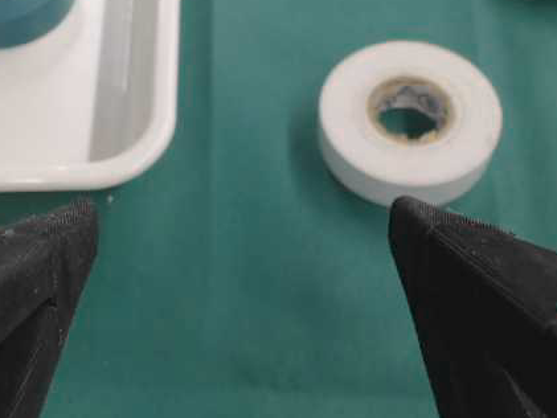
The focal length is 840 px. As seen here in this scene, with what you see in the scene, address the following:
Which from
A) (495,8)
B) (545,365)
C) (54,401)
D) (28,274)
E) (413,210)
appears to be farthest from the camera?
(495,8)

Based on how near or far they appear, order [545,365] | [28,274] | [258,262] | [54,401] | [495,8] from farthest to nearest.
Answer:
1. [495,8]
2. [258,262]
3. [54,401]
4. [28,274]
5. [545,365]

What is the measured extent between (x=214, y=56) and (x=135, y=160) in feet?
0.33

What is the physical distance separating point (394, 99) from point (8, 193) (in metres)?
0.17

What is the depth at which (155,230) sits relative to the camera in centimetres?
34.7

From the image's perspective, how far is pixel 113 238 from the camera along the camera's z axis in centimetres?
34.5

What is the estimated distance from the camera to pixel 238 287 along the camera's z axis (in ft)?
1.10

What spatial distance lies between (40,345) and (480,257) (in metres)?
0.07

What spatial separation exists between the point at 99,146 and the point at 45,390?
236mm

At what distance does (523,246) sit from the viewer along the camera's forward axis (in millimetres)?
130

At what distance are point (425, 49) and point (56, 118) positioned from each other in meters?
0.17

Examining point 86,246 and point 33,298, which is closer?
point 33,298

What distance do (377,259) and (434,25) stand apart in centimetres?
13.0

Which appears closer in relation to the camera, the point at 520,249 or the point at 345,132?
the point at 520,249

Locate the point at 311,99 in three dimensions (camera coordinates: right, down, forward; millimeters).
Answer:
(15, -50, 383)

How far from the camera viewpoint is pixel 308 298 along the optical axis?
0.33 meters

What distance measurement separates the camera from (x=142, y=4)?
0.38 m

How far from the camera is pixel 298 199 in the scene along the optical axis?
0.36 m

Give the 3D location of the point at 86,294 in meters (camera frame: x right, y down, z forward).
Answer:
(-0.076, 0.034, 0.332)

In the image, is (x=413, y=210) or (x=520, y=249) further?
(x=413, y=210)

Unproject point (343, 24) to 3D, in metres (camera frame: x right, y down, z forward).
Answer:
(0.031, -0.089, 0.406)

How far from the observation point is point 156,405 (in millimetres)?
311

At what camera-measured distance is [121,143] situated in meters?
0.36
